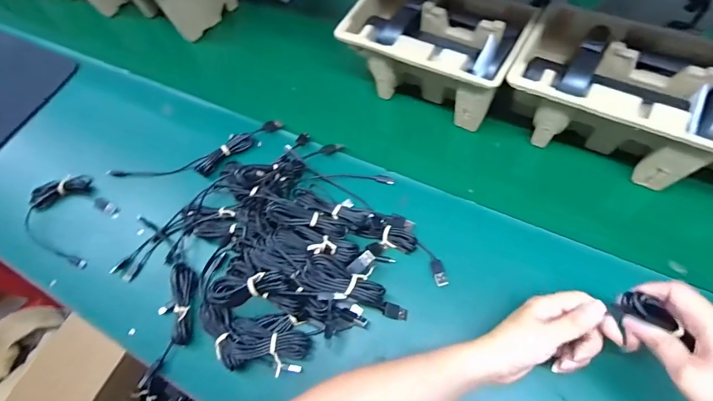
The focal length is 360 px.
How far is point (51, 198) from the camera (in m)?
0.499
